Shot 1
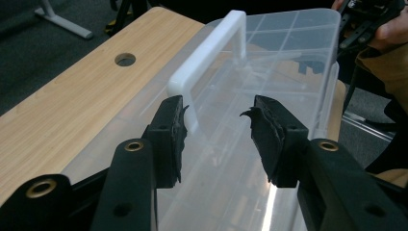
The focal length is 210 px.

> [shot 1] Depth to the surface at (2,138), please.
That's 365 mm.
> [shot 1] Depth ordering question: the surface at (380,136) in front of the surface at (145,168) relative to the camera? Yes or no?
no
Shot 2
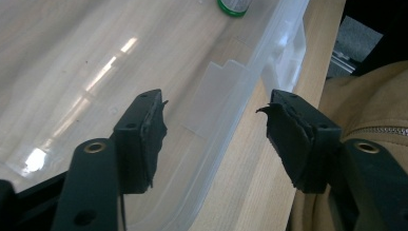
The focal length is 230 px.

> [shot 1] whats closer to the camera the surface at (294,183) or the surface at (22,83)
The nearer one is the surface at (294,183).
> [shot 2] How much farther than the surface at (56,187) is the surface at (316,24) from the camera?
228 mm behind.
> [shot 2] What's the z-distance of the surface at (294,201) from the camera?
Its depth is about 225 mm.
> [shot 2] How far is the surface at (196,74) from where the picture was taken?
221 mm or so.
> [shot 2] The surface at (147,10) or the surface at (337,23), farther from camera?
The surface at (337,23) is deeper.
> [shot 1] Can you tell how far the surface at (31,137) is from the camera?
373 mm or so.
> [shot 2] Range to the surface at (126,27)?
221 mm from the camera.
